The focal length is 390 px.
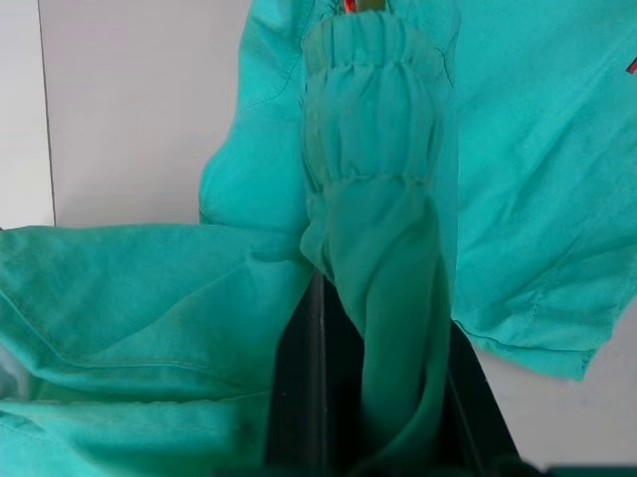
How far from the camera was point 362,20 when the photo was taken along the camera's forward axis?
2.81 inches

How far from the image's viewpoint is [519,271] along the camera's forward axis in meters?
0.163

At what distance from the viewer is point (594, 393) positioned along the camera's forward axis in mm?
169

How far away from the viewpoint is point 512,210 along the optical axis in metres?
0.166

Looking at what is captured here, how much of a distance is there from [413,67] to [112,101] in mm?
218

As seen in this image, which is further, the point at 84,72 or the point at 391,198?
the point at 84,72

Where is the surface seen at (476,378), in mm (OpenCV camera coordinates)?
(26, 23, 63)

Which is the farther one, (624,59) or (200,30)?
(200,30)

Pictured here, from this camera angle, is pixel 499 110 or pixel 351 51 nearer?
pixel 351 51

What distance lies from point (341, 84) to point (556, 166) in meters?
0.140

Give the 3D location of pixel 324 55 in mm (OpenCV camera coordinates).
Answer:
(1, -35, 74)

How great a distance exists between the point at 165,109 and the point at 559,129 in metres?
0.202

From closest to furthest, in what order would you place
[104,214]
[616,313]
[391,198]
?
[391,198] < [616,313] < [104,214]

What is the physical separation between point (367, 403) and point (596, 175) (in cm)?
16.5

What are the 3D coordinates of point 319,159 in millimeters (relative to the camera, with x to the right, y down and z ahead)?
(0, -14, 71)

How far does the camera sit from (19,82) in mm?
245

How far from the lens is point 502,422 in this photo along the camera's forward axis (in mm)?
58

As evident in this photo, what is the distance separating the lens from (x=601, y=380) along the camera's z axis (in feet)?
0.555

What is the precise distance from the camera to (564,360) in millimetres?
158

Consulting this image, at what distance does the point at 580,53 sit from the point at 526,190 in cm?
6.9

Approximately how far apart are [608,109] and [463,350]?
6.55 inches

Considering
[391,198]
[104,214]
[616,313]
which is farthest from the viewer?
[104,214]

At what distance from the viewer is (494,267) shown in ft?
0.538
